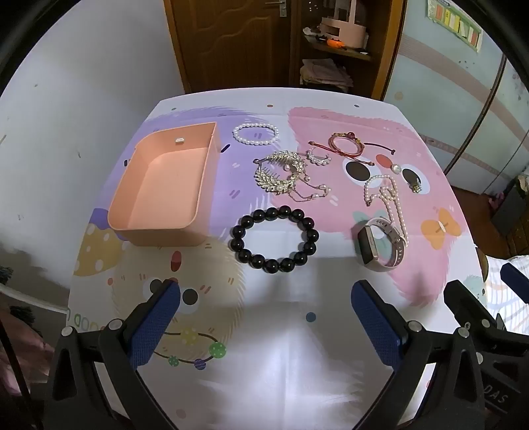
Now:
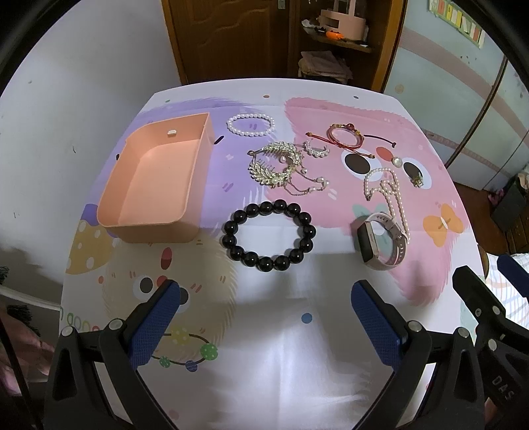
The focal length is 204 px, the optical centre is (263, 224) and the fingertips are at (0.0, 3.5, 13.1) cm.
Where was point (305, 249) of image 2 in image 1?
[309, 252]
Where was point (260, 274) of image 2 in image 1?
[266, 275]
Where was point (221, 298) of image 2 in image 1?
[229, 298]
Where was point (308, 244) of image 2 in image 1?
[312, 247]
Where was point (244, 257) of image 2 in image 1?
[252, 259]
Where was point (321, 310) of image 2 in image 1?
[322, 311]
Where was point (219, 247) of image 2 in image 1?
[227, 251]
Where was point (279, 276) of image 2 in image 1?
[284, 277]
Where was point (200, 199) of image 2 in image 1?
[209, 205]
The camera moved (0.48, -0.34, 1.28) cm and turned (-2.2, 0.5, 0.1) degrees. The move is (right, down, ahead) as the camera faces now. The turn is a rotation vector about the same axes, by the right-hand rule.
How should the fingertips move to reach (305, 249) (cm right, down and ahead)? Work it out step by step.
Same point in image 1: (309, 252)
Lens distortion: small
Without the rotation = (309, 252) rotated by (2.2, -0.5, -0.1) degrees = (307, 244)
Parallax in y = 244 - 249 = -5 px, too small to triangulate
Depth by eye: about 20.3 cm
Right of the camera: about 4.3 cm
Down from the camera: about 2.6 cm
From the fingertips = (right, down, depth) - fingertips = (4.3, 2.6, 20.3) - (0.0, 3.5, 13.1) = (4.3, -0.9, 7.2) cm
Between the fingers? no
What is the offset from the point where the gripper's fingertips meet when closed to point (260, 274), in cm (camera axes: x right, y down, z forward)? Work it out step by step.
Same point in image 1: (266, 275)
Lens distortion: small
Without the rotation = (266, 275) rotated by (2.2, -0.5, -0.1) degrees = (264, 267)
Parallax in y = 267 - 274 = -7 px, too small to triangulate
Depth by eye: about 19.9 cm
Right of the camera = (x - centre x) * depth / focal length = (260 - 263) * 19.9 / 204 = -0.3 cm
Down from the camera = (y - centre y) * depth / focal length = (274 - 224) * 19.9 / 204 = 4.9 cm
From the fingertips = (right, down, depth) - fingertips = (-0.3, 4.9, 19.9) - (0.0, 3.5, 13.1) = (-0.3, 1.4, 6.8) cm
Between the fingers? no
